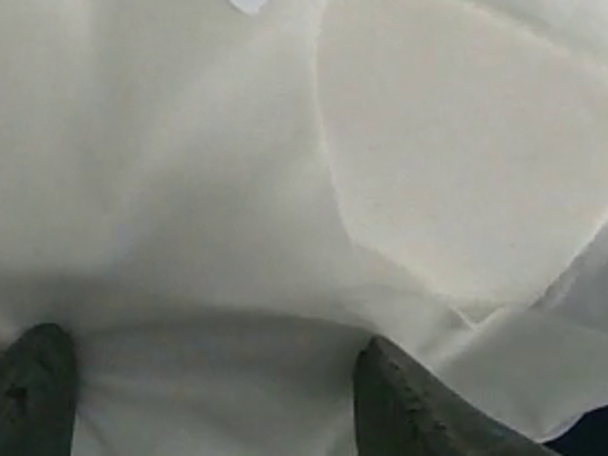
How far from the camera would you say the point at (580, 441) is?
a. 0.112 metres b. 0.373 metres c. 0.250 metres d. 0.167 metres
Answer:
d
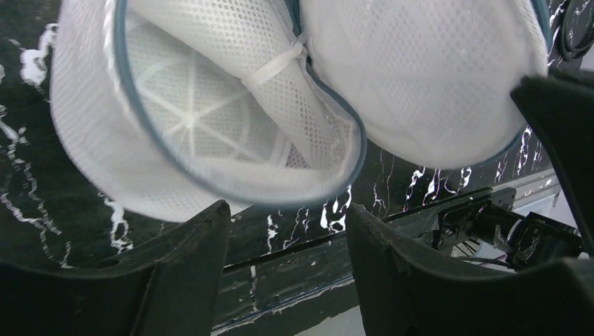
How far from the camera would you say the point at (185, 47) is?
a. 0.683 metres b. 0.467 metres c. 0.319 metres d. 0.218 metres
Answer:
d
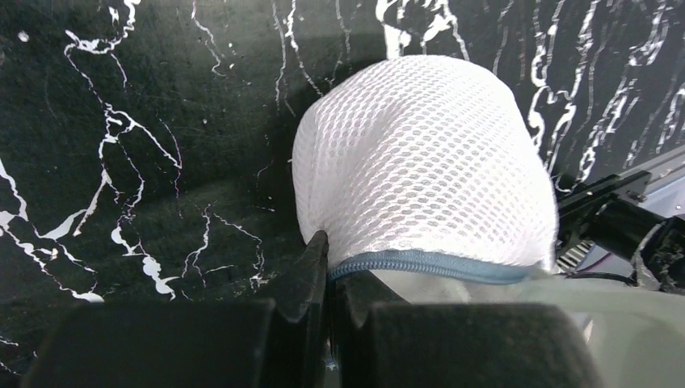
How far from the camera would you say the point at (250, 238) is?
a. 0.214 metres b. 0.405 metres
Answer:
a
